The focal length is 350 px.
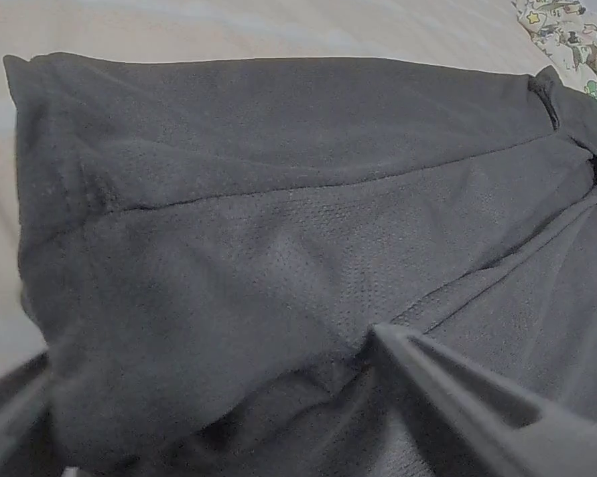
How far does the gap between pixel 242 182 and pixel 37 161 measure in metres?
0.07

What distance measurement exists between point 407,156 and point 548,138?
0.23 meters

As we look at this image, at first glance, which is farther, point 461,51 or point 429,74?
point 461,51

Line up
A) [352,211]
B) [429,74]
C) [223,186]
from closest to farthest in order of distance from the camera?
1. [223,186]
2. [352,211]
3. [429,74]

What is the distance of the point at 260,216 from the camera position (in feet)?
0.40

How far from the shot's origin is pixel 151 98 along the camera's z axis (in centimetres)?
11.9

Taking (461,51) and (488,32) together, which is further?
(488,32)

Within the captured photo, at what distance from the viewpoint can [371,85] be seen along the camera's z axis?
187mm

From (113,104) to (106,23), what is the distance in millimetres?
49

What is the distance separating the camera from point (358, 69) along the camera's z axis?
0.19 metres

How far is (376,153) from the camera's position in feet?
0.54

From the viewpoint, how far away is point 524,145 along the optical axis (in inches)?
10.11

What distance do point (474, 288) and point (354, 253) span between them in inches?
2.60

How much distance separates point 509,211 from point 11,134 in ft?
0.83

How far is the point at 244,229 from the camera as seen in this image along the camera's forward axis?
0.12m

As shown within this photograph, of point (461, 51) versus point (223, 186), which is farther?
point (461, 51)

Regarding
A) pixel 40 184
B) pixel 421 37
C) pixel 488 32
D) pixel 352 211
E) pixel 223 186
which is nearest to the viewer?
pixel 40 184

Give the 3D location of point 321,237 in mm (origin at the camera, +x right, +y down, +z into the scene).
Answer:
(9, 0, 131)

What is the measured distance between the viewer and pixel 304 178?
0.14 metres

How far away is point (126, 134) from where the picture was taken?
0.11 meters

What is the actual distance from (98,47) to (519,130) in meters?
0.31

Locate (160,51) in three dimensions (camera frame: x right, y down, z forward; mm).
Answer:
(-59, -80, 127)

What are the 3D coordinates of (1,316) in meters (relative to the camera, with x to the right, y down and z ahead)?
(-0.075, 0.024, 0.072)
